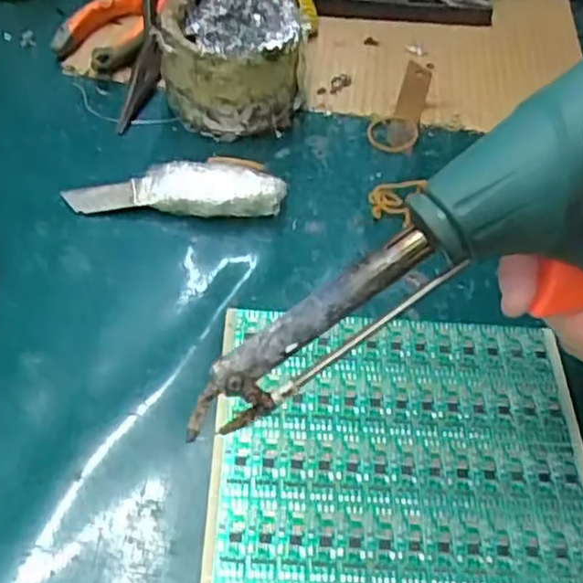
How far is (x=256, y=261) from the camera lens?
14.62 inches

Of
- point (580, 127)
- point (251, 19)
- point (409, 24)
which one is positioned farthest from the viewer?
point (409, 24)

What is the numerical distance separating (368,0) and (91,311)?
1.048 feet

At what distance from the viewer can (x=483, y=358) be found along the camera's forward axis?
1.132ft

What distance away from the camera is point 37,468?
0.291m

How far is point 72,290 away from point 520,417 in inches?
8.91

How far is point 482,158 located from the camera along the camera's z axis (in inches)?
8.55

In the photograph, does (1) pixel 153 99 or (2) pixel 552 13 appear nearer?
(1) pixel 153 99

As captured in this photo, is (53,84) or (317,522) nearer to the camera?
(317,522)

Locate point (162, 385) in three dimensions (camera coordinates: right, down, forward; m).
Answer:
(-0.059, 0.043, 0.320)

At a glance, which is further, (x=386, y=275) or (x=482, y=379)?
(x=482, y=379)

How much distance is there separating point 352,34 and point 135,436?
0.341m

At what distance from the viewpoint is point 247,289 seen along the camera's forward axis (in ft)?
1.182

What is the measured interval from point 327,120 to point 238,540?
0.274m

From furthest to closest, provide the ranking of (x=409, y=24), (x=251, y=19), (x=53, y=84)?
1. (x=409, y=24)
2. (x=53, y=84)
3. (x=251, y=19)

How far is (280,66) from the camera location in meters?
0.407

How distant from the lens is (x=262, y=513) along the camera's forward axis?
0.288m

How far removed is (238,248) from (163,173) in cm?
5.9

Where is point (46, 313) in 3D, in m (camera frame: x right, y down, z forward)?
(-0.120, 0.011, 0.342)

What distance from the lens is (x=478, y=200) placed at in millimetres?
212

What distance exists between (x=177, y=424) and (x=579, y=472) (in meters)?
0.178

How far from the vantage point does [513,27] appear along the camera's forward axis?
54.5 centimetres

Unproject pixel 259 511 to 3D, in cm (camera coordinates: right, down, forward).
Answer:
(-1.3, 9.0, 28.8)
